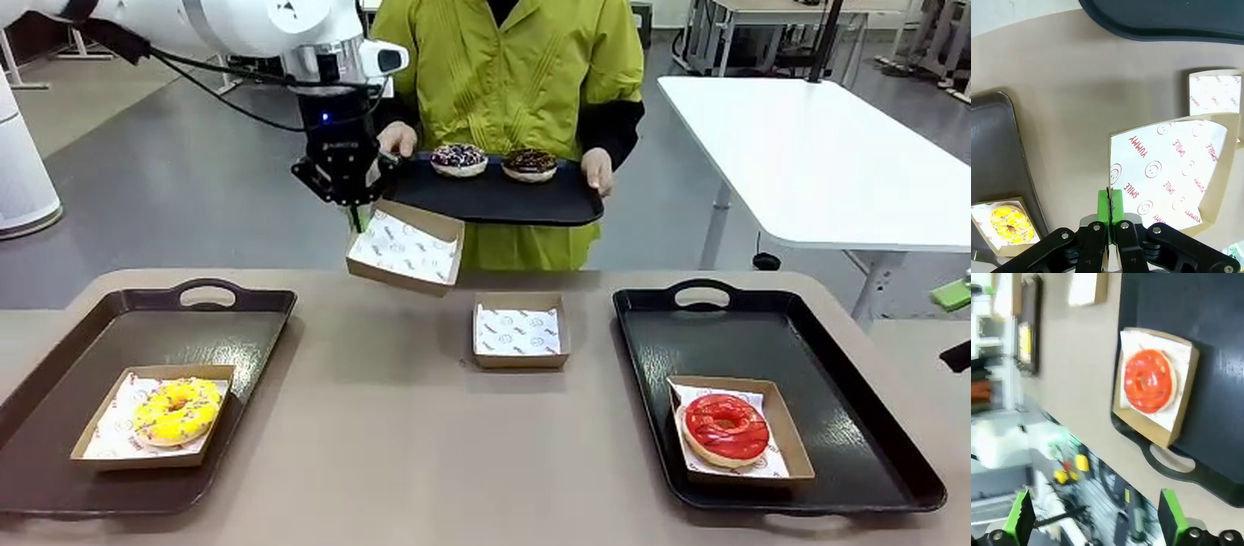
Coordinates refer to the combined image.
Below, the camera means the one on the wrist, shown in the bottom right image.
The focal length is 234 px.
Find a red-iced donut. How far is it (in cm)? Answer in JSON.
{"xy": [1148, 381], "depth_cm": 31.5}
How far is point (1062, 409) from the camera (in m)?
0.693
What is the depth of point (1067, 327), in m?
0.589
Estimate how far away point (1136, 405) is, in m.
0.343
